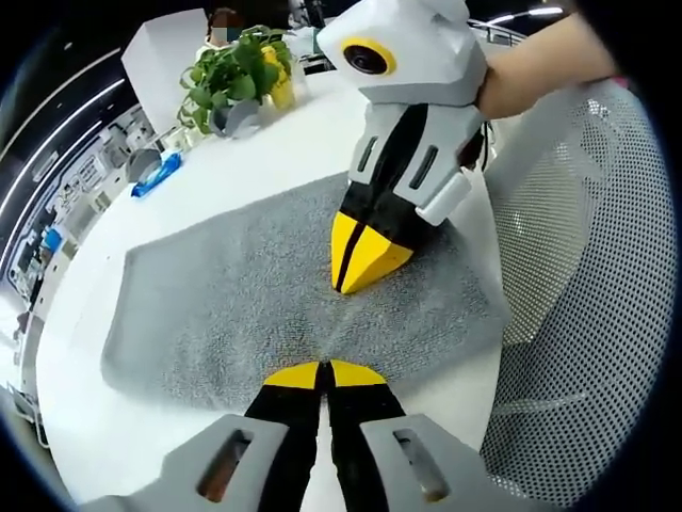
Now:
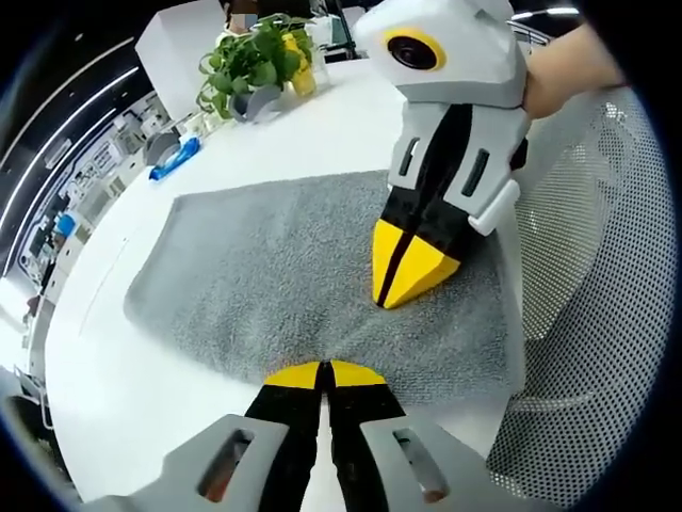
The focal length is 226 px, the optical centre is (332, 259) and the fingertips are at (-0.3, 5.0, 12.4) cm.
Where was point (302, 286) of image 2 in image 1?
[274, 300]
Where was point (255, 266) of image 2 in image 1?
[223, 295]
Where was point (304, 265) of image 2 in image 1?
[270, 281]
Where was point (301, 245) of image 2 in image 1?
[262, 265]
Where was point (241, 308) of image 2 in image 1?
[221, 339]
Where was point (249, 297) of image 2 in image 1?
[226, 325]
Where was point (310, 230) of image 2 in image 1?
[267, 249]
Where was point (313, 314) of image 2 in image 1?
[294, 321]
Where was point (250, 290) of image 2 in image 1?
[226, 319]
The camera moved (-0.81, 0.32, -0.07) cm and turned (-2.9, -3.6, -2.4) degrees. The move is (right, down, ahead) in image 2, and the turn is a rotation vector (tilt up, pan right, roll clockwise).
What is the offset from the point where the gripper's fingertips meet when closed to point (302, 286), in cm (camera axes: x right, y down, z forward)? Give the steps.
Match in image 1: (274, 300)
Lens distortion: too large to triangulate
Estimated depth ≈ 14.8 cm
Right of the camera = (x - centre x) * depth / focal length = (302 - 332) * 14.8 / 226 = -2.0 cm
Down from the camera = (y - centre y) * depth / focal length = (286 - 259) * 14.8 / 226 = 1.8 cm
Offset = (right, down, depth) - fingertips = (-2.0, 1.8, 14.8) - (-0.3, 5.0, 12.4) = (-1.7, -3.2, 2.4) cm
Would the fingertips close on that exact spot? no
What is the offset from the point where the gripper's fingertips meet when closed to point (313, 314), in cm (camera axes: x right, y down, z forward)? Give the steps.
Match in image 1: (294, 321)
Lens distortion: too large to triangulate
Estimated depth ≈ 13.5 cm
Right of the camera = (x - centre x) * depth / focal length = (313 - 332) * 13.5 / 226 = -1.1 cm
Down from the camera = (y - centre y) * depth / focal length = (314 - 259) * 13.5 / 226 = 3.3 cm
Offset = (right, down, depth) - fingertips = (-1.1, 3.3, 13.5) - (-0.3, 5.0, 12.4) = (-0.8, -1.7, 1.1) cm
Would the fingertips close on that exact spot? maybe
